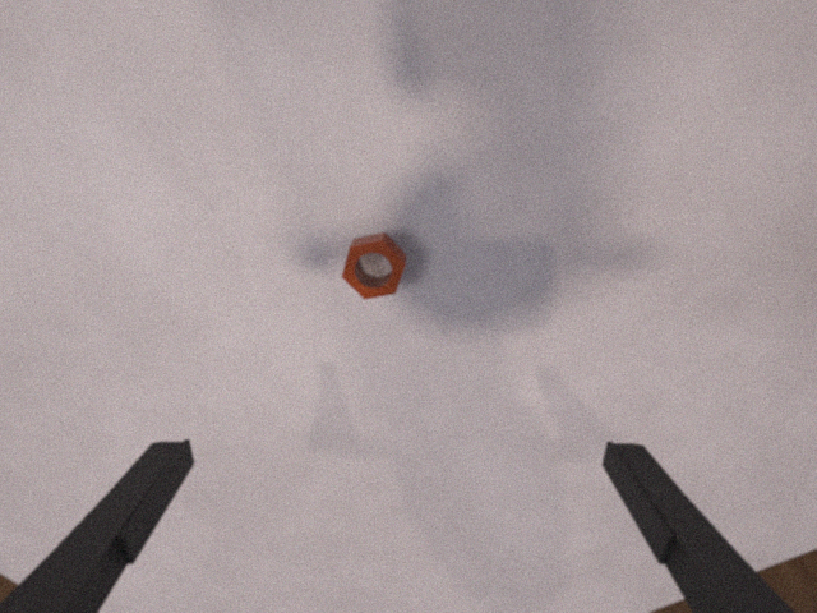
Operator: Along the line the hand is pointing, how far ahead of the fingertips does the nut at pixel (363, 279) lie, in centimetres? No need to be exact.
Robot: 11 centimetres
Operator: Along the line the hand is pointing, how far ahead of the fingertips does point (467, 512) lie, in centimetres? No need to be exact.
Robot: 12 centimetres
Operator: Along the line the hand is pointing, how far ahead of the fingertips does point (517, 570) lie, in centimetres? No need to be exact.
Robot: 12 centimetres
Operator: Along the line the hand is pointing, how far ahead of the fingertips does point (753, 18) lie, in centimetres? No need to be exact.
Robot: 11 centimetres
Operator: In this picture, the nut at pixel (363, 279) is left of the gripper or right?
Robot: left
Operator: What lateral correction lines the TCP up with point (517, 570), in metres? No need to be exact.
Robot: right by 0.08 metres
